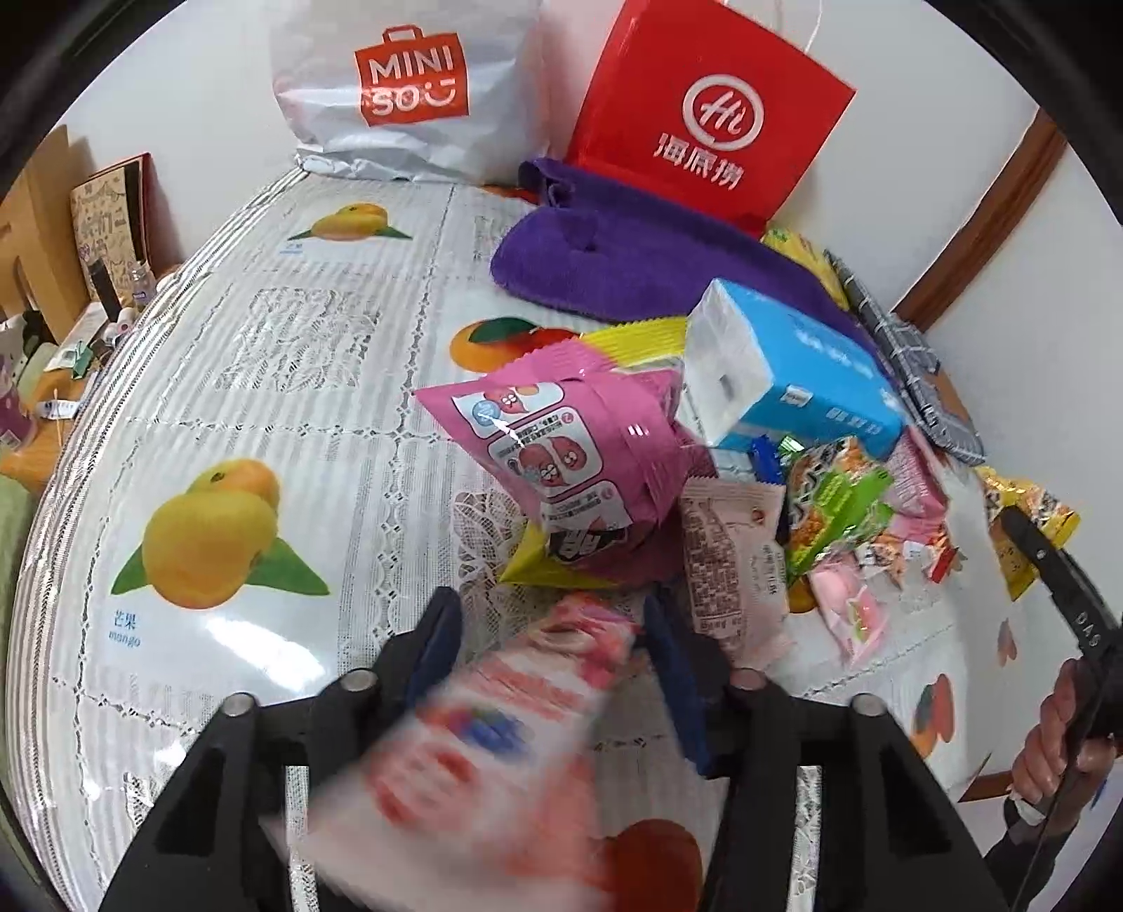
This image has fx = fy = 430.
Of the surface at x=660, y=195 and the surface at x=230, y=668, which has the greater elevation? surface at x=660, y=195
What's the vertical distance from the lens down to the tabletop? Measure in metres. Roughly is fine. 0.14
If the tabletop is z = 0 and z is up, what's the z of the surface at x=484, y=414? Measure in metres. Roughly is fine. 0.05
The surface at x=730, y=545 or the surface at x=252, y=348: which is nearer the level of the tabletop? surface at x=252, y=348
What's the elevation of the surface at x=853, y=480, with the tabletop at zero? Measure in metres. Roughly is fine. 0.06
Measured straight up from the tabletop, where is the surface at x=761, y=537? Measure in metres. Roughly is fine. 0.03
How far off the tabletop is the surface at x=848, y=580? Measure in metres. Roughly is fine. 0.02
